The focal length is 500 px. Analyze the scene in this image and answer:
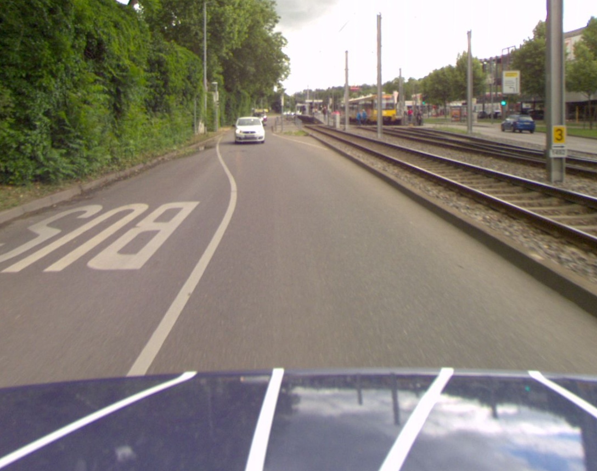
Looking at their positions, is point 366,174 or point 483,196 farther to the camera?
point 366,174

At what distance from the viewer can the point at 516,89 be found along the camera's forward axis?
1995 inches

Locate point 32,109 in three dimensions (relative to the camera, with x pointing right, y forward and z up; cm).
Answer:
(-514, 912, 239)

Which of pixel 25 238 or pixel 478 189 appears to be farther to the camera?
pixel 478 189

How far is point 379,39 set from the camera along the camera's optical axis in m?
28.6

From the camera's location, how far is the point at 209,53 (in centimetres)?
4229

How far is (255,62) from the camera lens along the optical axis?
5407 centimetres

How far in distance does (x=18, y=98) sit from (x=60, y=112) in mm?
1084

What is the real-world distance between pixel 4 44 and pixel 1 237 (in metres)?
3.94

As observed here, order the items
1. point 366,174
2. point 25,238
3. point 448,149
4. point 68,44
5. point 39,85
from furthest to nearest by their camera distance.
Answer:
point 448,149 > point 366,174 > point 68,44 > point 39,85 > point 25,238

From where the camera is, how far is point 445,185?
32.9 ft

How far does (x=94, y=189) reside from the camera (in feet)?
37.5

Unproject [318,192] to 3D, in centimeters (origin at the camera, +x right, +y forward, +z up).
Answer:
(39, 1034, 92)

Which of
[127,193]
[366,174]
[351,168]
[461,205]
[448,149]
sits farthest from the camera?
[448,149]

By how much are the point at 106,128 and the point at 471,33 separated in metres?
29.3

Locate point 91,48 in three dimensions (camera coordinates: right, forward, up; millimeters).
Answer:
(-5116, 11395, 4531)

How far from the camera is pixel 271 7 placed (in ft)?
195

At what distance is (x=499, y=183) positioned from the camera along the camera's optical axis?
431 inches

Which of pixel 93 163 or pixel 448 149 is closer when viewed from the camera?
pixel 93 163

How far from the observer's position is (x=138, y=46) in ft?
47.5

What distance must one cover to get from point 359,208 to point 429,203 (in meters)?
1.15

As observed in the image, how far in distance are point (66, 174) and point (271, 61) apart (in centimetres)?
4813

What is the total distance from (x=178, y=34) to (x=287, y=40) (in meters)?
14.4
